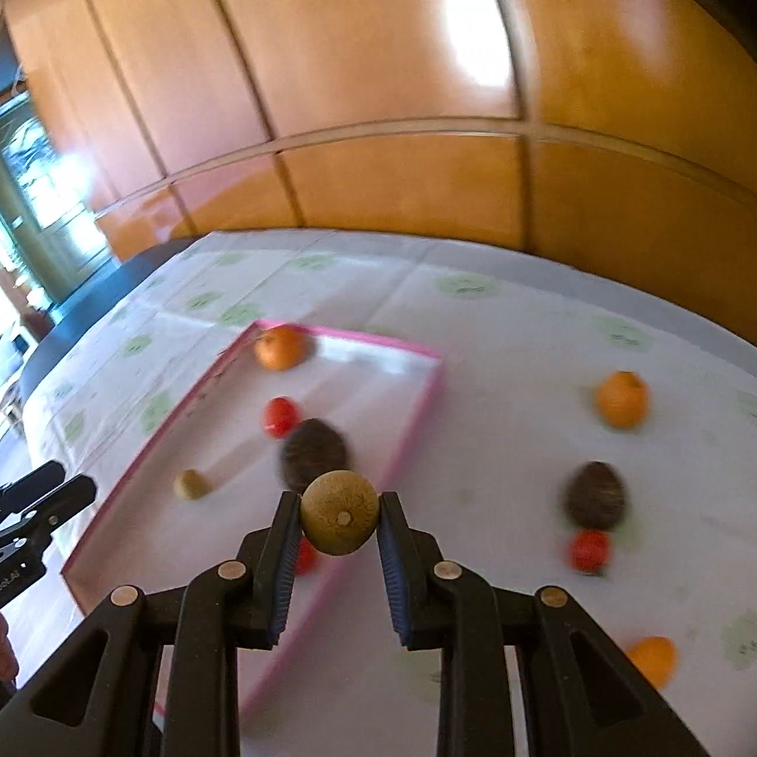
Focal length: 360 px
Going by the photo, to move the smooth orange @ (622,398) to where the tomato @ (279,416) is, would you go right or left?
Left
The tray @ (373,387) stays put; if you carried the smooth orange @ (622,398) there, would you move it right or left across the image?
Left
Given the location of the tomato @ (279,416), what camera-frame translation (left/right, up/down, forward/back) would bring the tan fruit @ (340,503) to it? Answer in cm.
4.3 centimetres left, 2.2 centimetres up, 15.2 centimetres forward
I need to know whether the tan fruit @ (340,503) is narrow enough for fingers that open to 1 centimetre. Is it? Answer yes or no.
No
